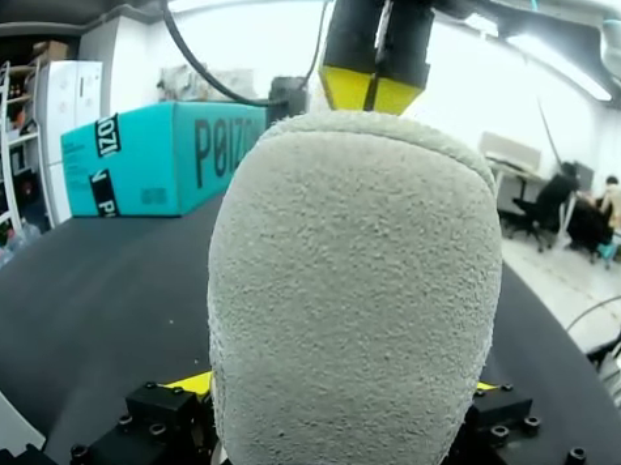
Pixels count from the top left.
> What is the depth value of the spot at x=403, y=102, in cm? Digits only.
10.1
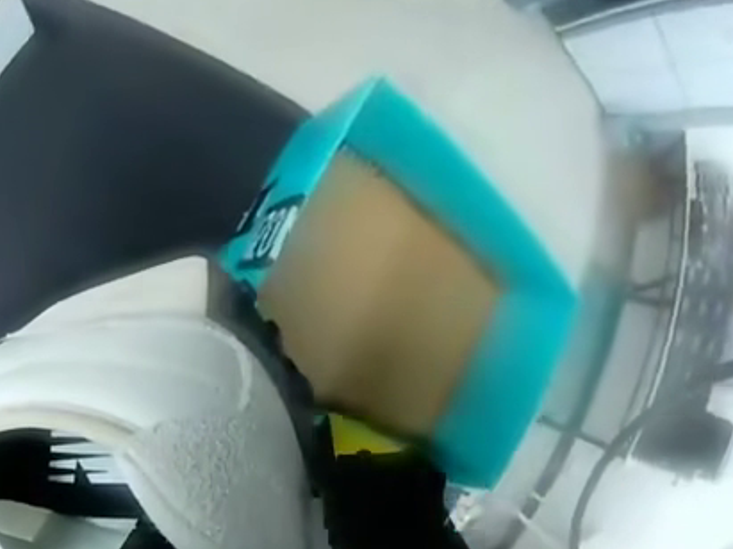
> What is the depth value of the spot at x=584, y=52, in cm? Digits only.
201.6
